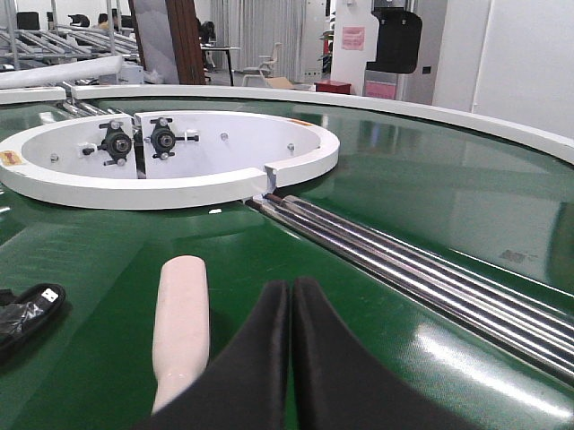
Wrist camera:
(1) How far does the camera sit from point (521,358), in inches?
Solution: 14.5 inches
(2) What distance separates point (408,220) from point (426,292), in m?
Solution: 0.198 meters
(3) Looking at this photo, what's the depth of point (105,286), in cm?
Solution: 45.4 centimeters
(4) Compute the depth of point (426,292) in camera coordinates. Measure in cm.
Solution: 45.9 centimeters
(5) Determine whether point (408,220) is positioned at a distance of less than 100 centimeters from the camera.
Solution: yes
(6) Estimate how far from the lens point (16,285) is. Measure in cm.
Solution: 45.1 centimeters
